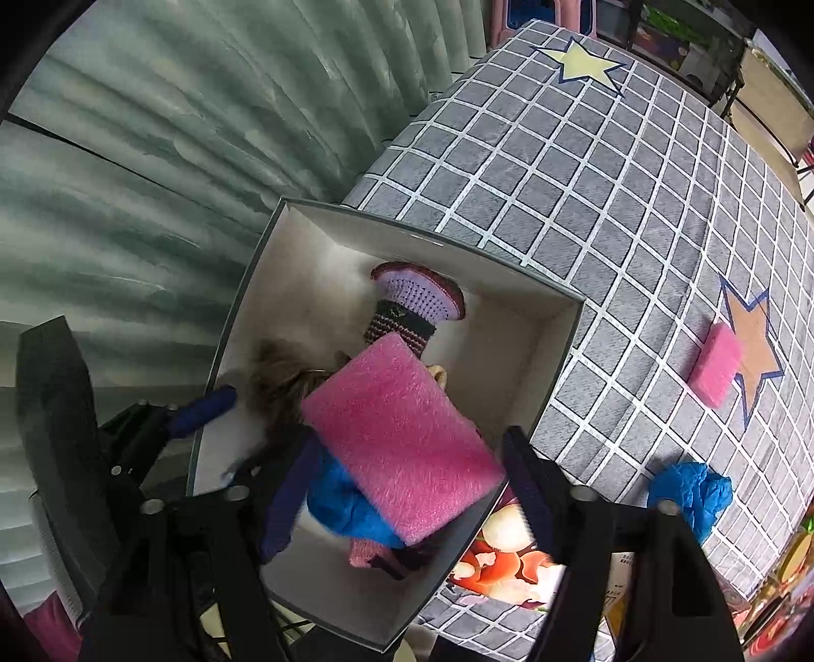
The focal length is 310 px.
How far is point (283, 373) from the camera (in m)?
0.250
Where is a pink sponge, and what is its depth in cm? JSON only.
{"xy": [413, 456], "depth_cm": 11.0}
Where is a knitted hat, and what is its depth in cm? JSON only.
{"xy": [416, 300], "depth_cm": 21.4}
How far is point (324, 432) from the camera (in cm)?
11.5
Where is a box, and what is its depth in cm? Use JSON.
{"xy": [306, 288], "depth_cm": 26.4}
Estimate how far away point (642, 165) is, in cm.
21.5
